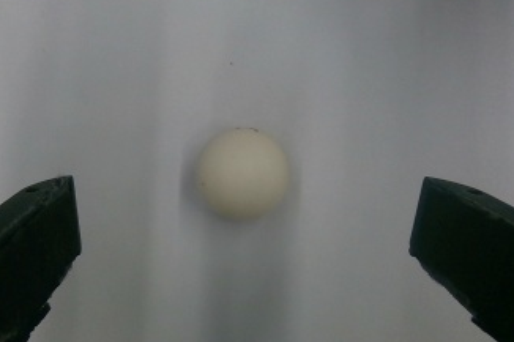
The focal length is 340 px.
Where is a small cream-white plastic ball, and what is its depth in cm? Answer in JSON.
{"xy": [243, 172], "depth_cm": 13.3}
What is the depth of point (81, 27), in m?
0.186
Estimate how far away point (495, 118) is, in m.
0.161
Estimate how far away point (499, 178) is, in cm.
15.9
